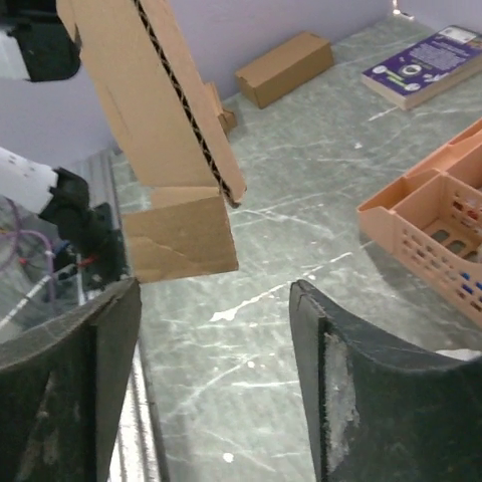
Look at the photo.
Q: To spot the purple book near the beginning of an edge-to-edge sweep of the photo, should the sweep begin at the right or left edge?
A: right
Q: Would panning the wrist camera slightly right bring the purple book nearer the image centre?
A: yes
